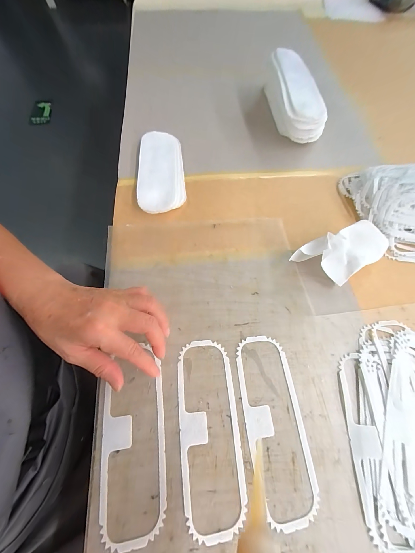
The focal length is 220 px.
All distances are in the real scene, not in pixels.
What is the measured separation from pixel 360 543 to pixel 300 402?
0.429 ft

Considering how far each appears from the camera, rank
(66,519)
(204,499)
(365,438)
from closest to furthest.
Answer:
(204,499), (365,438), (66,519)

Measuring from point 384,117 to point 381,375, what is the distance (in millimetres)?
1344

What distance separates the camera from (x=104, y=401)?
10.22 inches

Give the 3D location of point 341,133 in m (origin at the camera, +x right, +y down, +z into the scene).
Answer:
(0.353, -0.378, 0.571)

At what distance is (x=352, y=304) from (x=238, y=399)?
8.45 inches

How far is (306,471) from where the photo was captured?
0.799ft

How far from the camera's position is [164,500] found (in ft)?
0.746

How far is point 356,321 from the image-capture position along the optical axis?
1.019ft

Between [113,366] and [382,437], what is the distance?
0.318 m

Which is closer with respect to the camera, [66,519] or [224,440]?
[224,440]

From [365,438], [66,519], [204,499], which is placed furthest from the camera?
[66,519]

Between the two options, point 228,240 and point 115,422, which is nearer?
point 115,422

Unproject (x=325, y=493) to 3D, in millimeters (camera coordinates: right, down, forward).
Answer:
(128, 237, 235)

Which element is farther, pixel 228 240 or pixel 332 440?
pixel 228 240

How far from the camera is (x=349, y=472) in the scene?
0.244 meters

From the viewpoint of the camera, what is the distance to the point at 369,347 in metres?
0.294

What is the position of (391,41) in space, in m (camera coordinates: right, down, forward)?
(0.669, -0.854, 0.785)

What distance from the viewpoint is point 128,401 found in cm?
26.3

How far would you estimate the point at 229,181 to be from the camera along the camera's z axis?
40.6 cm

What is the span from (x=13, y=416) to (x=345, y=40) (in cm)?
131.5

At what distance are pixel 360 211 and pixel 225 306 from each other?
0.299m

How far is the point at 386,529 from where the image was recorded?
224 millimetres
